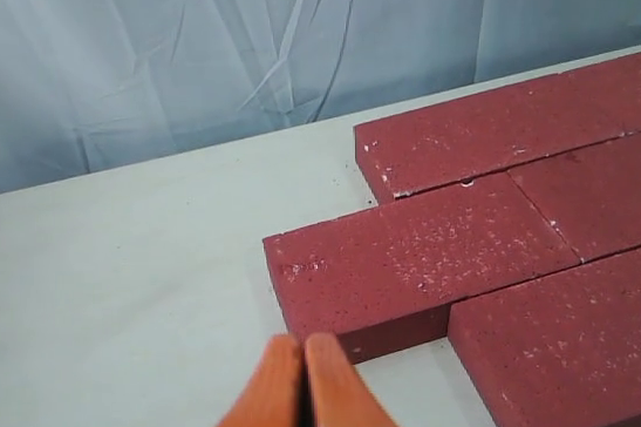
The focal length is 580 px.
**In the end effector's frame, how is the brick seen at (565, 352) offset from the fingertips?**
Right by 18.8 centimeters, down by 15.6 centimeters, forward by 25.3 centimeters

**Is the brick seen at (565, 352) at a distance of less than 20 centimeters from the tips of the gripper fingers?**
Nope

